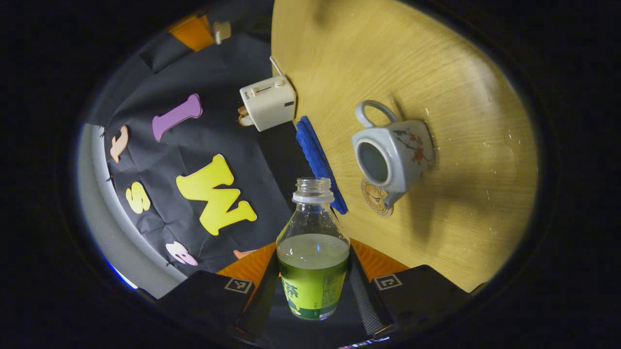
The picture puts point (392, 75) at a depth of 10.2 centimeters.
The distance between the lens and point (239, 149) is 56.1 centimeters.
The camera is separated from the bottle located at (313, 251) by 9.4 centimeters.
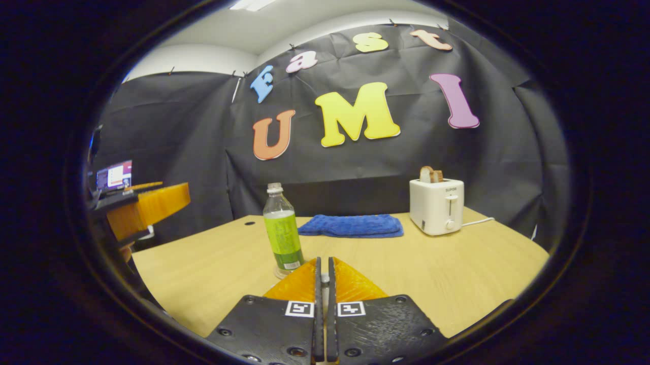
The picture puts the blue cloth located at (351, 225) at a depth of 54.1 centimeters.
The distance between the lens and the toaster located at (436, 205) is 35.6 centimeters.
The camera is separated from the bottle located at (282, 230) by 28.0 centimeters.
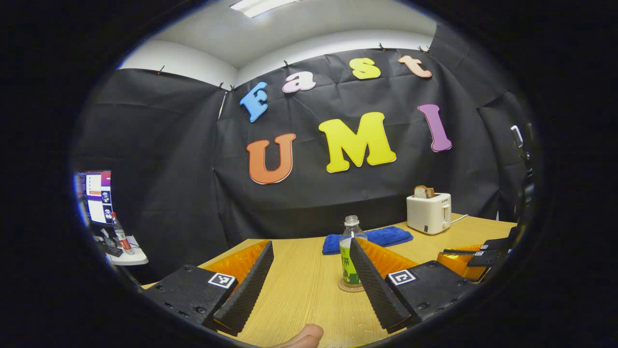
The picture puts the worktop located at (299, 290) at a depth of 27.0 centimeters.
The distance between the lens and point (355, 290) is 23.2 centimeters.
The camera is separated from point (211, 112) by 88.1 centimeters.
